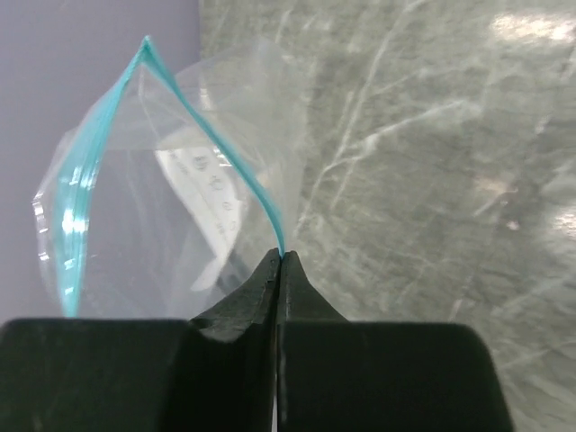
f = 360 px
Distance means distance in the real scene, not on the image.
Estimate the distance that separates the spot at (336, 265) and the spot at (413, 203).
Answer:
The distance from the spot at (336, 265) to the spot at (413, 203) is 11.9 cm.
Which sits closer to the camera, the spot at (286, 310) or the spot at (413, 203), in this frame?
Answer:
Of the spot at (286, 310) and the spot at (413, 203), the one in front from the camera's view is the spot at (286, 310).
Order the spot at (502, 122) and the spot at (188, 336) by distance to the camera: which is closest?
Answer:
Comparing the spot at (502, 122) and the spot at (188, 336), the smaller distance from the camera belongs to the spot at (188, 336).
